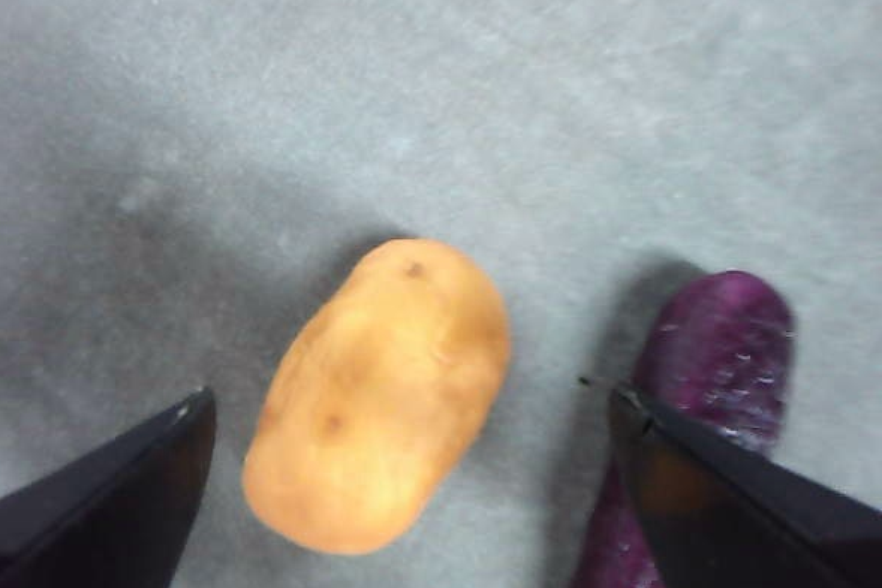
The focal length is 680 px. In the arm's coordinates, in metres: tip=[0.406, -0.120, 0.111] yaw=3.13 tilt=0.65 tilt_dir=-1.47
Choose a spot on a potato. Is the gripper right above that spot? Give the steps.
Potato: at (381, 397)
Where the gripper would land: (429, 424)
Error right in the image ≈ -0.012 m
Error up in the image ≈ 0.007 m
Image right, in the arm's axes = (cos(yaw), sin(yaw)) = (cos(3.13), sin(3.13)) = (-1.000, 0.012)
Image up, in the arm's axes = (-sin(yaw), cos(yaw)) = (-0.012, -1.000)
Move = error right × image right + error up × image up = -0.012 × (-1.000, 0.012) + 0.007 × (-0.012, -1.000) = (0.012, -0.007) m
Target = tip + move = (0.406, -0.120) + (0.012, -0.007) = (0.418, -0.127) m
Length of the move = √(0.012² + (-0.007)²) = 0.014 m
Lined up (within 0.02 m)? 0.014 < 0.02, so yes
